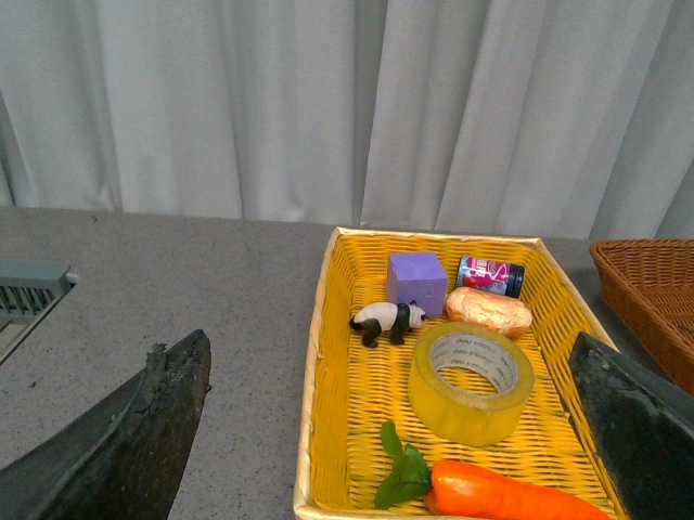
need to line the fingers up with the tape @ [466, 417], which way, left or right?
Right.
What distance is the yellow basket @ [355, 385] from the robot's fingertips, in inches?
13.8 in.
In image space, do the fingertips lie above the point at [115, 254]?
No.
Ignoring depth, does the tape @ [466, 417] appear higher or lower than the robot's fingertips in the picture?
Lower.
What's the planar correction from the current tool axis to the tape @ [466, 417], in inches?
3.6 in to the right / 9.0 in down.
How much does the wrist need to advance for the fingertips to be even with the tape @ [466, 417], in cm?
17.5 cm.
